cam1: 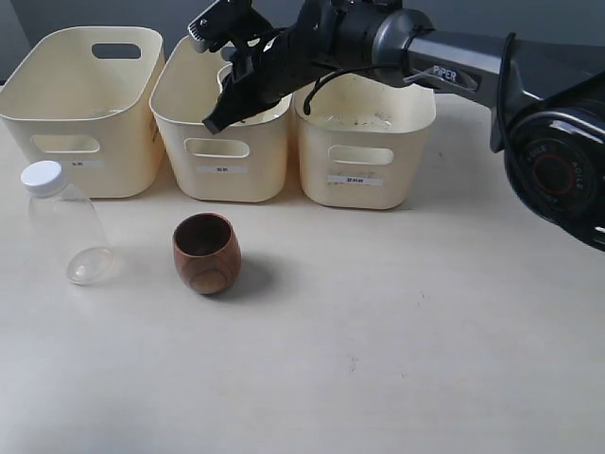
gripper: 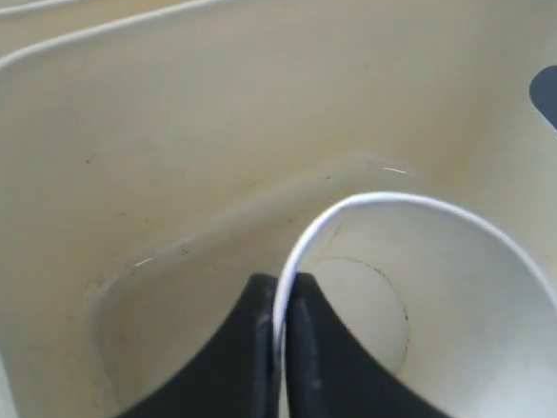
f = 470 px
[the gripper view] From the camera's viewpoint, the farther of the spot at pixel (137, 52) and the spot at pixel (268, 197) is the spot at pixel (268, 197).
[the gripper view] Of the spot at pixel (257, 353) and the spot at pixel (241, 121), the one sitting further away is the spot at pixel (241, 121).
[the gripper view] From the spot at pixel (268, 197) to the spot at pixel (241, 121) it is 77 mm.
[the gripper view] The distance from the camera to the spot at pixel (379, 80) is 220 mm.
